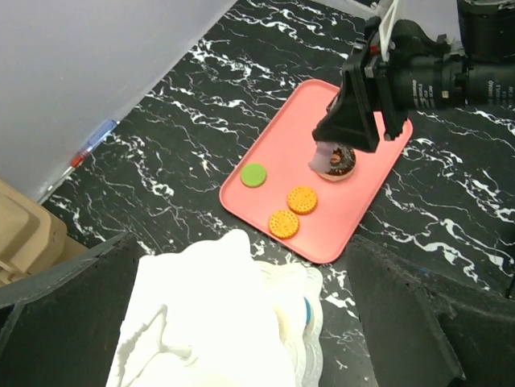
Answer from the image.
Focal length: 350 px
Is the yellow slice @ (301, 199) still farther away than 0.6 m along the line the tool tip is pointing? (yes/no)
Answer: No.
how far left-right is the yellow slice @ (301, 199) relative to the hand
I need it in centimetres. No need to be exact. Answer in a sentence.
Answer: Compared with the fingertips, the yellow slice @ (301, 199) sits off to the side by 9 cm right.
